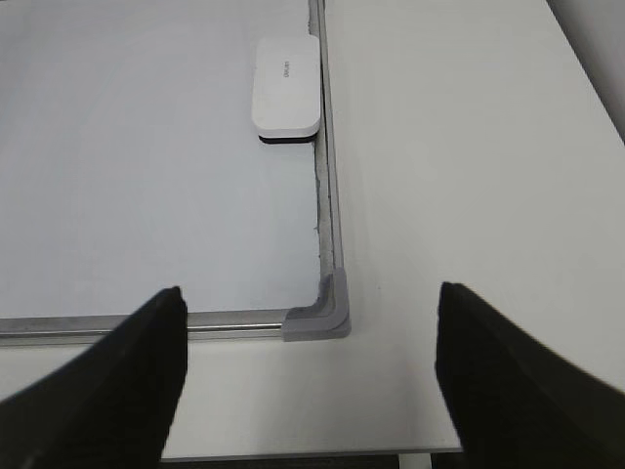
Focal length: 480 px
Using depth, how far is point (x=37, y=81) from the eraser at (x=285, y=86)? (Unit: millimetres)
Straight line: 250 millimeters.
